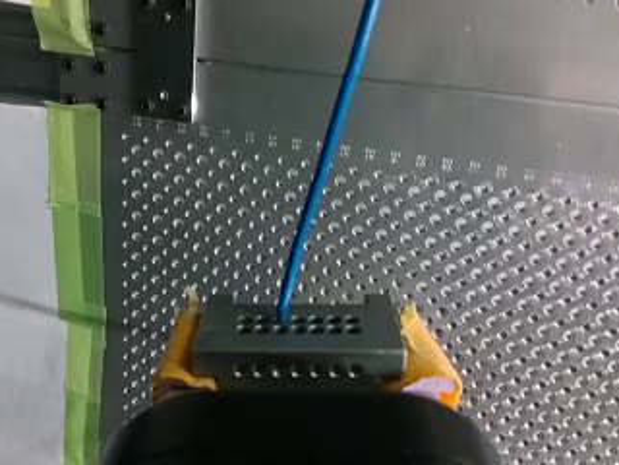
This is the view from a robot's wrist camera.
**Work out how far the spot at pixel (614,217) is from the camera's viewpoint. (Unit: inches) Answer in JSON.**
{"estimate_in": 17.6}

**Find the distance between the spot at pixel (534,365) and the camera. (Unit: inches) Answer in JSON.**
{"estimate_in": 19.4}

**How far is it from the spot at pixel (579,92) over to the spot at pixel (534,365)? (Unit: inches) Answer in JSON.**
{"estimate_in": 8.7}

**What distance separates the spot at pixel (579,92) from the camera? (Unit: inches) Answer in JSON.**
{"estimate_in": 16.7}

